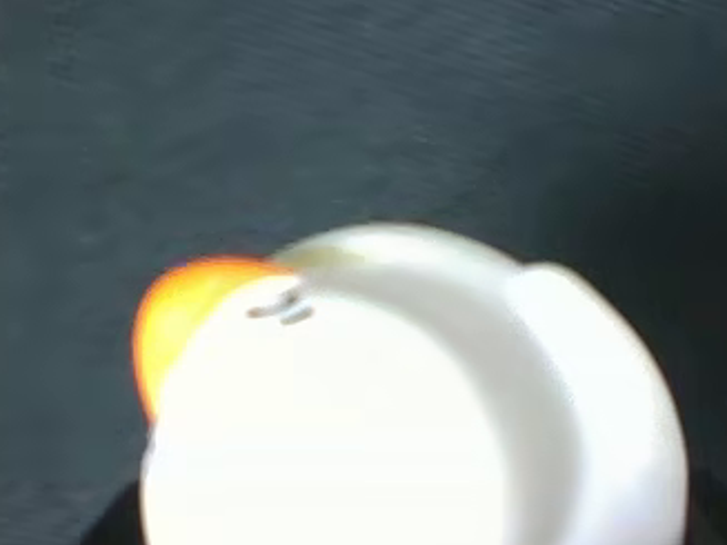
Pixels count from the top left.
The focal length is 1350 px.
Between the surface at (10, 459) and the surface at (58, 56), the distance is 7.6 cm.
The distance between the lens and the surface at (470, 83) is 25.7 cm.
The surface at (581, 312) is at a depth of 10.5 cm.
Seen from the camera, the surface at (94, 143) lies at a depth of 24.9 cm.
From the lens, the surface at (92, 192) is about 25.0 cm away.
